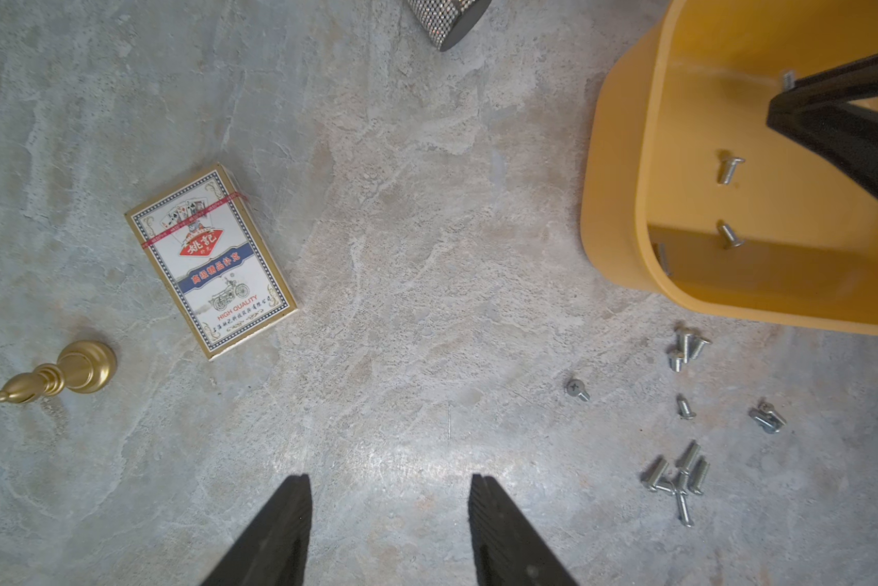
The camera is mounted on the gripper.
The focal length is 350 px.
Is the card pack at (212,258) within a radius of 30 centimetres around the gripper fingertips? Yes
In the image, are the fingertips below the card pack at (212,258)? Yes
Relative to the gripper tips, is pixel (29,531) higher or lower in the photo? Lower
